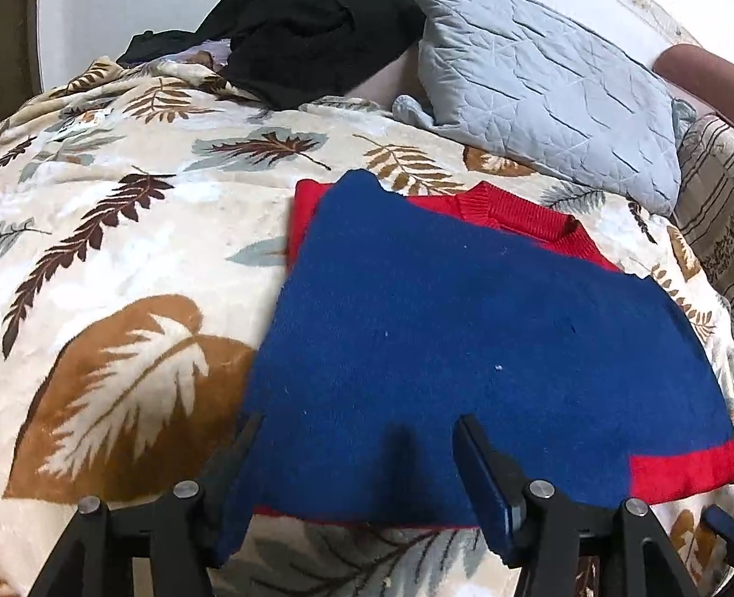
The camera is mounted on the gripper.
Who's farther from the camera here, the bed at 78,258 or pixel 375,596?
=> the bed at 78,258
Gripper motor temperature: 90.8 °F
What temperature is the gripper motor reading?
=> 90.8 °F
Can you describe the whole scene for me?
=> A blue and red knitted garment lies folded on a bed with a patterned cover. Behind it are a light grey-blue pillow and some dark cloth, and black gripper fingers reach in from the bottom of the view.
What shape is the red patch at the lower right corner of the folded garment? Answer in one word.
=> Rectangular
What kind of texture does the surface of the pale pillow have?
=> It has a quilted surface with stitched, crossing lines.
